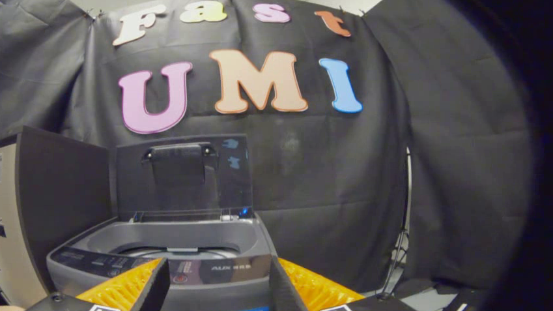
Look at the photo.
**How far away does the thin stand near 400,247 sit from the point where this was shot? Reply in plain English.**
I'd estimate 814 millimeters.

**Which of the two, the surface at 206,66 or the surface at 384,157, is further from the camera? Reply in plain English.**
Probably the surface at 384,157.

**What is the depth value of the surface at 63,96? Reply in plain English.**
Its depth is about 499 millimeters.

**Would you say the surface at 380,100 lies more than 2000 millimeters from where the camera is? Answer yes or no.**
no

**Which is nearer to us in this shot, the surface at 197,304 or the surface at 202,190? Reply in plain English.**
The surface at 197,304 is the nearer one.

